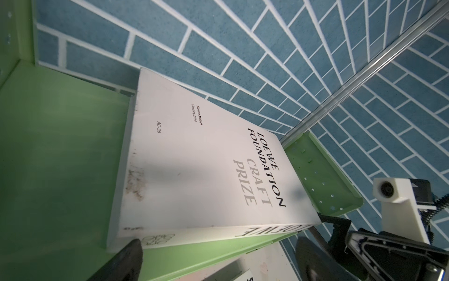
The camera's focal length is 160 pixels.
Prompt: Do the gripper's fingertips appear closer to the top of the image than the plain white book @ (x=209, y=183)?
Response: no

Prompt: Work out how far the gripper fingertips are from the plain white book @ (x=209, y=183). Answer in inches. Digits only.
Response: 2.4

